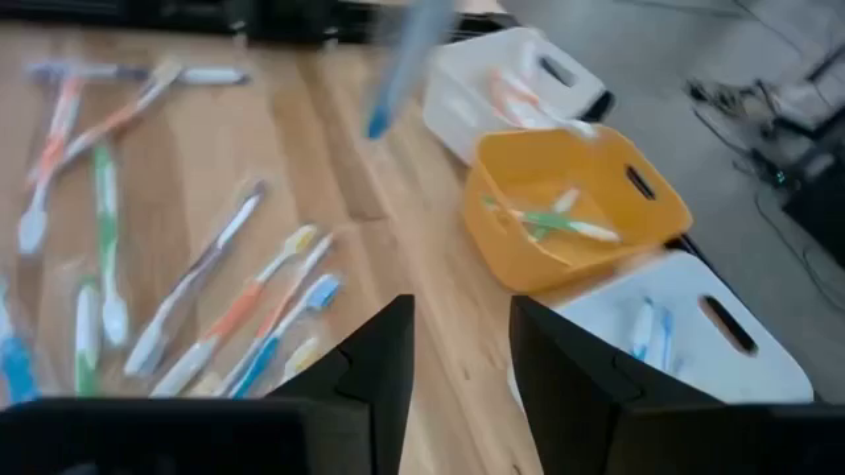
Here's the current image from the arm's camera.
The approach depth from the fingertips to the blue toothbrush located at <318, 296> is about 0.19 m.
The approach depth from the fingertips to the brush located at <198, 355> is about 0.14 m.
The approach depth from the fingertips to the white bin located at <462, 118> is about 0.37 m.
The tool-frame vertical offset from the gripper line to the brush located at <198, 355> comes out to 0.11 m down.
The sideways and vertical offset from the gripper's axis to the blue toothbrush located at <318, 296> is 0.09 m to the left and 0.10 m down.
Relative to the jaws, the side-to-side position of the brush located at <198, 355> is 0.16 m to the left.
